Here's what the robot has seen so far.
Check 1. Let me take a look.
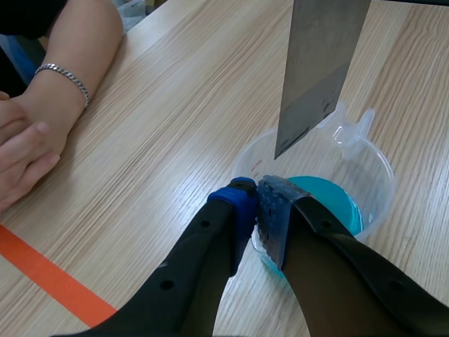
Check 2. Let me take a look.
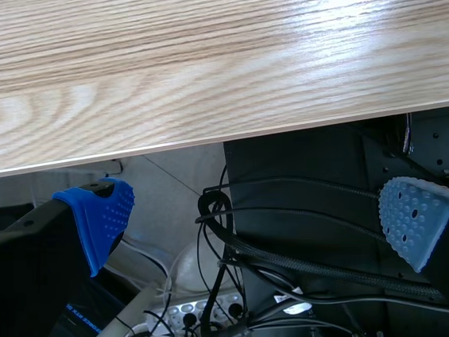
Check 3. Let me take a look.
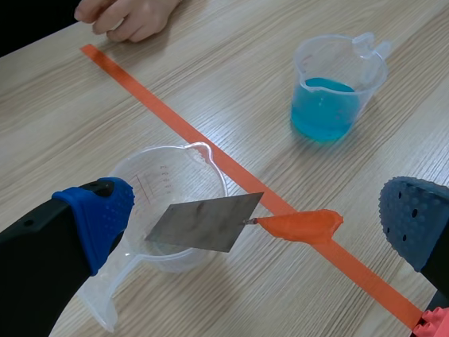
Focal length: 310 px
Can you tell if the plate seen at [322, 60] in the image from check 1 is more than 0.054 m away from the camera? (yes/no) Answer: Yes
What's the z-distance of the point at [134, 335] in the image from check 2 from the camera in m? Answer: Around 0.837 m
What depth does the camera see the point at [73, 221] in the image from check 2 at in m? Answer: Around 0.083 m
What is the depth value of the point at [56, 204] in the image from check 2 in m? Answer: Around 0.081 m
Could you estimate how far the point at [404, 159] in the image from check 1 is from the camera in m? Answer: Around 0.282 m
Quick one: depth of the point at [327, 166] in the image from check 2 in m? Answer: Around 0.357 m
